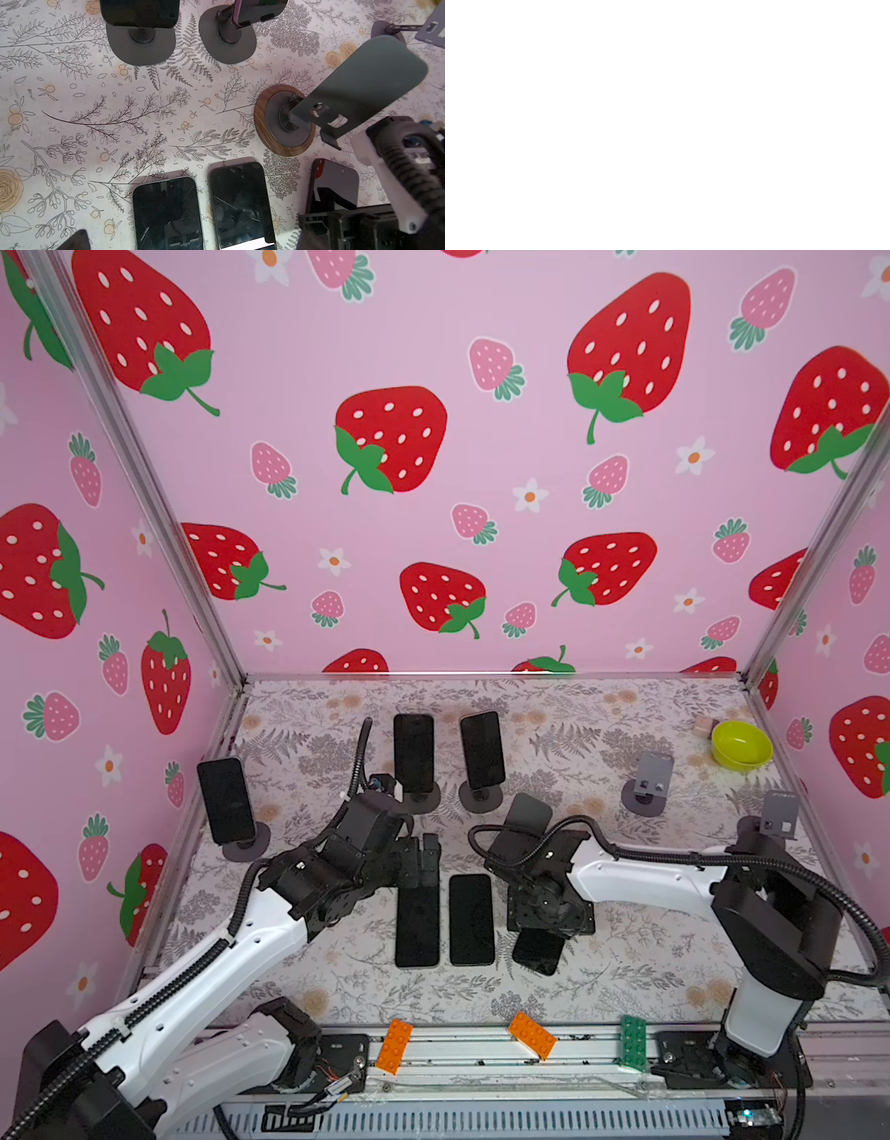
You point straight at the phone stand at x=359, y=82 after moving 15.2 centimeters right and 3.1 centimeters up.
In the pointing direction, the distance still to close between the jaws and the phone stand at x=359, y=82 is 12.2 centimeters.
